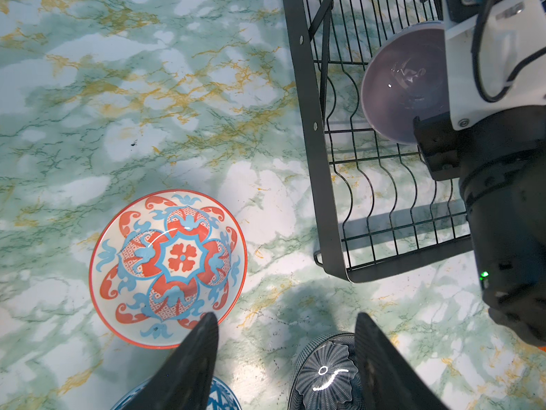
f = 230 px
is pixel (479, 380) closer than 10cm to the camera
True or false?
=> False
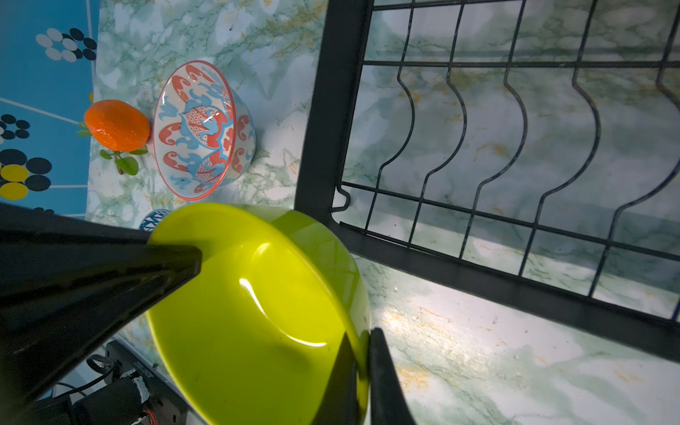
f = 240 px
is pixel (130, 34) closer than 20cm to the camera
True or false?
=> False
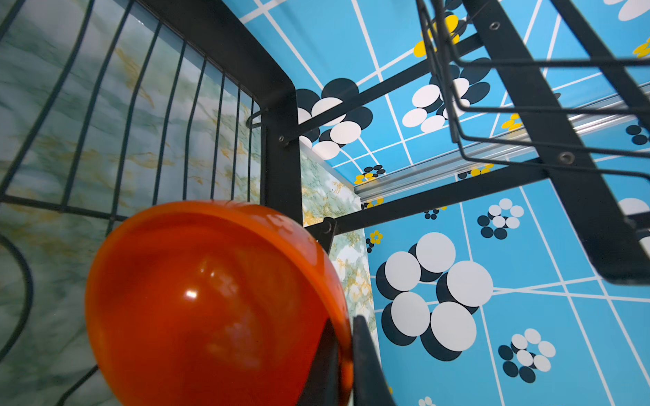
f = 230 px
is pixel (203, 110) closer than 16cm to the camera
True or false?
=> False
